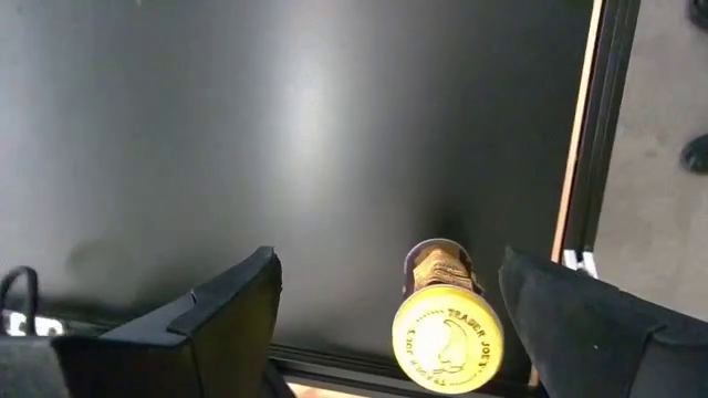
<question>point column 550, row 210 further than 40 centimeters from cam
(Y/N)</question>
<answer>N</answer>
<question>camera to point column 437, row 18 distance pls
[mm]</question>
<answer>244 millimeters</answer>
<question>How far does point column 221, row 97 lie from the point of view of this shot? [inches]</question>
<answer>11.0 inches</answer>
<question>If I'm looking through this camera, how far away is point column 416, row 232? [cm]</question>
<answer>27.4 centimeters</answer>
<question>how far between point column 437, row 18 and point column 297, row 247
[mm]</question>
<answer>199 millimeters</answer>
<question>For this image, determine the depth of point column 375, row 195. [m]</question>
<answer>0.273 meters</answer>
